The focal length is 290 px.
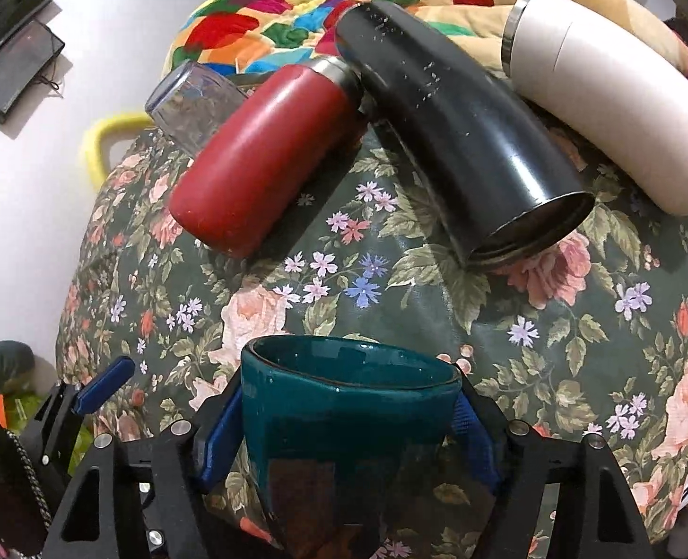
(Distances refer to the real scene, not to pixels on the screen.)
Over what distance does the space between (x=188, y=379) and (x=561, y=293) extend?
216 millimetres

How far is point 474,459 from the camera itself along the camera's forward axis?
69 mm

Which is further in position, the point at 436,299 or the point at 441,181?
the point at 436,299

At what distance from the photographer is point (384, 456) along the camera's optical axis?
6.6 centimetres

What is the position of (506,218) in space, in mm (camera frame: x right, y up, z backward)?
(47, 18, -75)

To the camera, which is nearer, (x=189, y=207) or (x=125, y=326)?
(x=189, y=207)

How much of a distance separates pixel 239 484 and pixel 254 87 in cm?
48.8

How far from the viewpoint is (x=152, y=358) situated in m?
0.18

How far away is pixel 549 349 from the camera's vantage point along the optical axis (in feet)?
0.34

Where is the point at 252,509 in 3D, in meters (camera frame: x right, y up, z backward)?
(-0.054, -0.133, -0.125)

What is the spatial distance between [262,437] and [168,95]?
213 mm

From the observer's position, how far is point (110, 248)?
286 millimetres

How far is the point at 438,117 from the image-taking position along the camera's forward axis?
0.306ft

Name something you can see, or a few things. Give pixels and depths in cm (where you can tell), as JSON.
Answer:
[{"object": "black tumbler", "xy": [458, 142], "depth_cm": 8.8}, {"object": "dark teal ceramic cup", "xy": [346, 422], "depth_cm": 6.2}, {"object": "white flask", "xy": [611, 105]}, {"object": "red flask", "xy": [260, 167], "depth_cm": 12.7}]

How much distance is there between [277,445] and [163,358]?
0.16m

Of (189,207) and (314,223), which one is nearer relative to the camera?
(189,207)

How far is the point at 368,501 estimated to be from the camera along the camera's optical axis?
0.07 metres

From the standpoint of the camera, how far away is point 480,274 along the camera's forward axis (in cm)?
12.4
